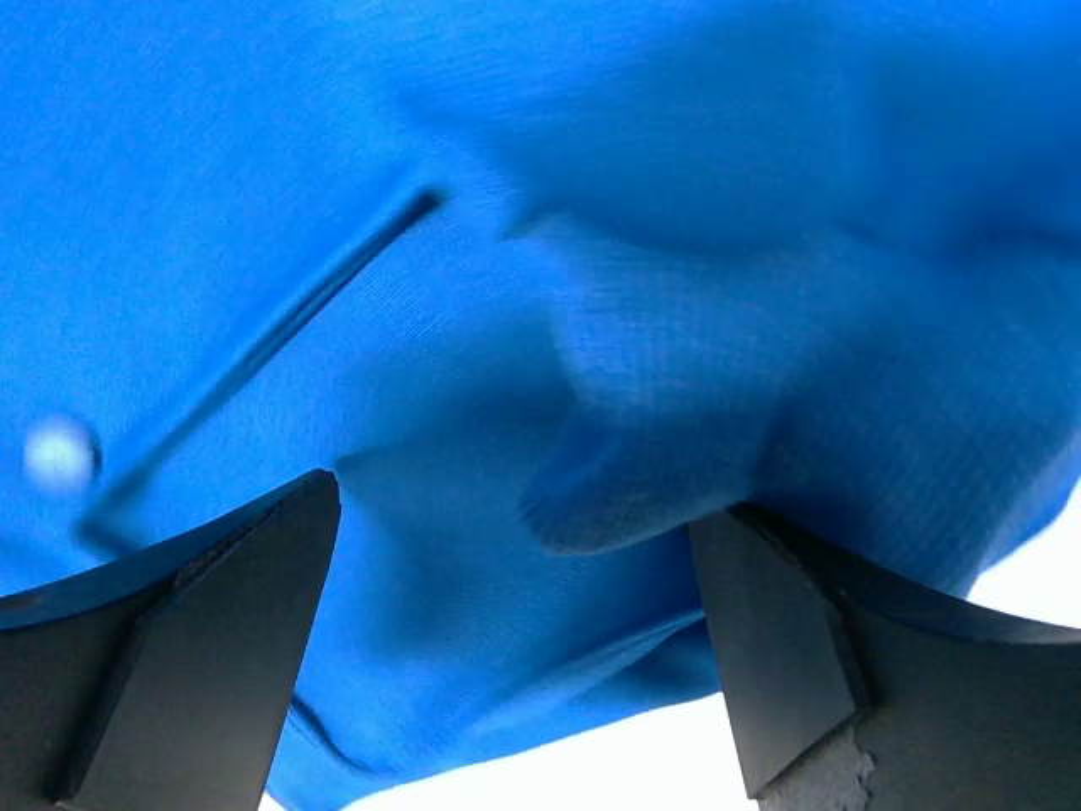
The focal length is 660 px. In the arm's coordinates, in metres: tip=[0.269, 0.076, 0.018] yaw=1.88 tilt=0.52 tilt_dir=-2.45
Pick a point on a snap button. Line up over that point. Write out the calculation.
Snap button: at (61, 457)
Where the gripper would land: (513, 489)
Offset right in the image ≈ -0.106 m
Offset up in the image ≈ 0.004 m
Image right, in the arm's axes = (cos(yaw), sin(yaw)) = (cos(1.88), sin(1.88)) = (-0.304, 0.953)
Image up, in the arm's axes = (-sin(yaw), cos(yaw)) = (-0.953, -0.304)
Move = offset right × image right + offset up × image up = -0.106 × (-0.304, 0.953) + 0.004 × (-0.953, -0.304) = (0.028, -0.102) m
New position = tip + move = (0.269, 0.076) + (0.028, -0.102) = (0.297, -0.026) m
Length of the move = √(0.028² + (-0.102)²) = 0.106 m
Lined up to begin with (within 0.02 m)? 0.106 ≥ 0.02, so no
